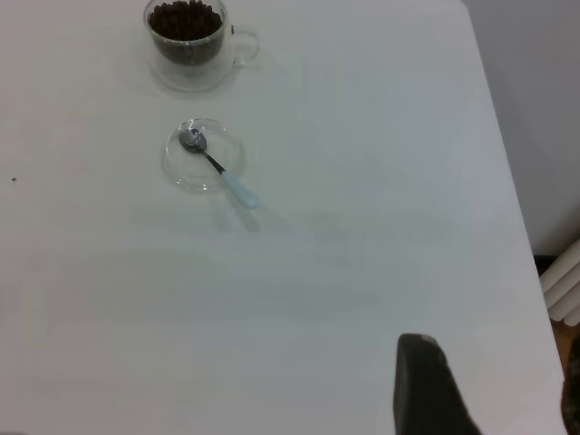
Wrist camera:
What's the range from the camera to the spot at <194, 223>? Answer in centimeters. around 52.9 centimeters
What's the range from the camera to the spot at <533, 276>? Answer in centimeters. around 52.3 centimeters
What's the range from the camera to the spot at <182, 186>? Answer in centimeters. around 55.1 centimeters
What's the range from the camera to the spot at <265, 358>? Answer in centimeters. around 46.7 centimeters
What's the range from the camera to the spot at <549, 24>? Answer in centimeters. around 82.1 centimeters
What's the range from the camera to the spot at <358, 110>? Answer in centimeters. around 61.6 centimeters
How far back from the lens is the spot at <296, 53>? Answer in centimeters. around 65.6 centimeters
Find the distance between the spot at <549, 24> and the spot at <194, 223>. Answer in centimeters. around 63.2 centimeters
